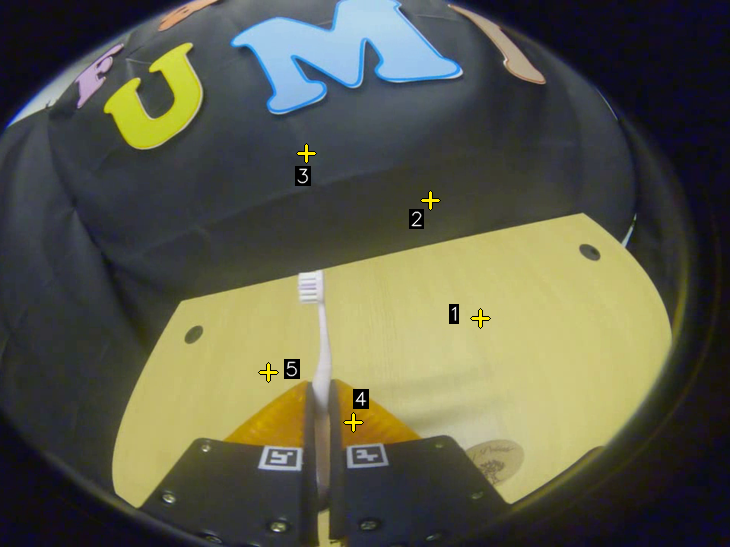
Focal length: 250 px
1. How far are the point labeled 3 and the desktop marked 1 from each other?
0.430 metres.
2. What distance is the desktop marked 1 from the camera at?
0.347 metres.
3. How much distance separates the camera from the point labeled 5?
0.374 metres.
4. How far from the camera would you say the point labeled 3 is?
0.383 metres.
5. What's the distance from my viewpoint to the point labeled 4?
0.092 metres.
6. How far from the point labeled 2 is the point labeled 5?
0.486 metres.
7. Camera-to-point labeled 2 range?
0.464 metres.
